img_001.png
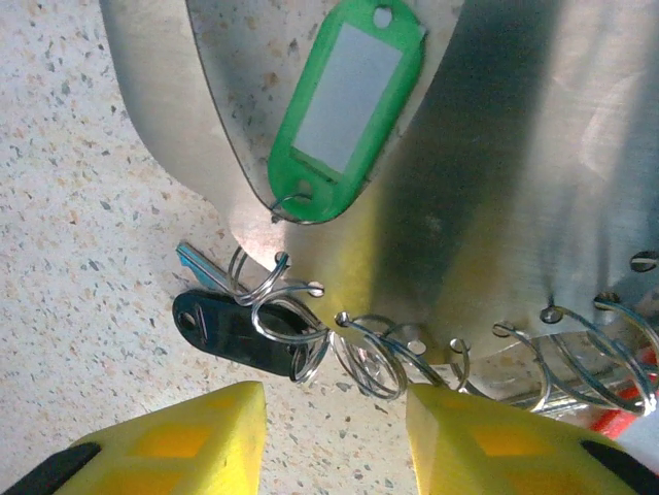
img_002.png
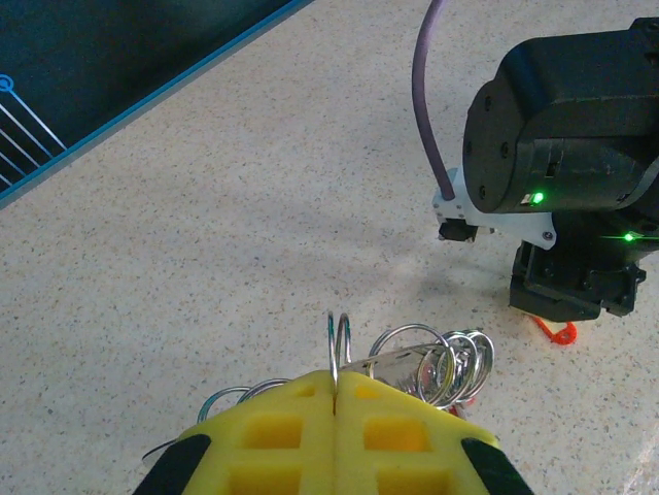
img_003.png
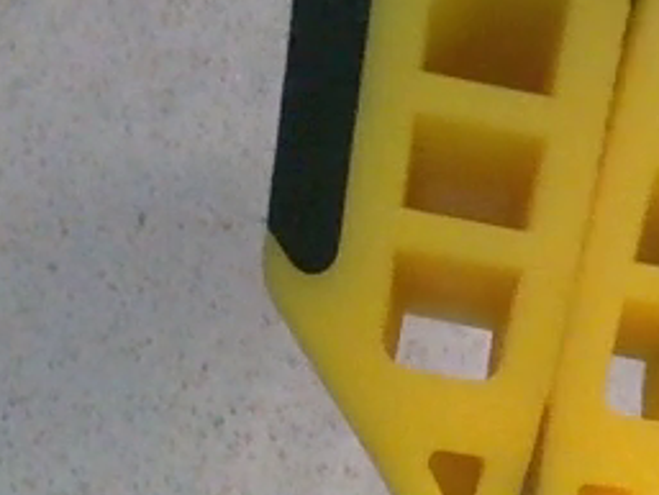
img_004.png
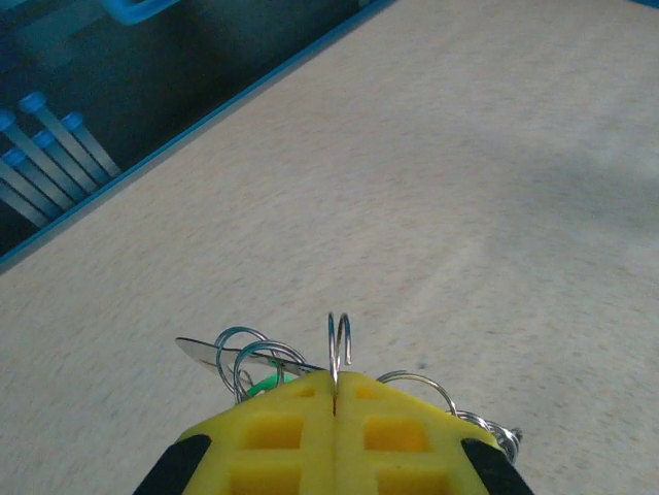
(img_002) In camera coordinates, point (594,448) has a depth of 0.278 meters.
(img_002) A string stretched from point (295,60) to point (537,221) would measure 0.408 meters.
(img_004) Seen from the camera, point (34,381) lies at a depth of 0.400 meters.
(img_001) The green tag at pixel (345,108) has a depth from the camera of 0.084 meters.
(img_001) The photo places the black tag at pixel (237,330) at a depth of 0.118 meters.
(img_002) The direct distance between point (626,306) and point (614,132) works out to 0.129 meters.
